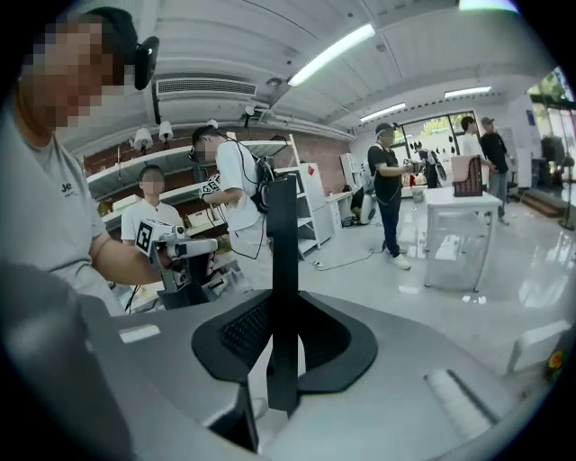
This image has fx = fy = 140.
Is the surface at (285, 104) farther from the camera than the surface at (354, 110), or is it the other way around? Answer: the surface at (354, 110)
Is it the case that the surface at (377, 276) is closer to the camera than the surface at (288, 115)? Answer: yep
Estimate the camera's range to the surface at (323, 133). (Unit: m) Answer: 3.27 meters
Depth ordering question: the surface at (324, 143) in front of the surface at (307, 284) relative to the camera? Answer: nope
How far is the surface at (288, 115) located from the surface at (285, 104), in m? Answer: 0.43 meters
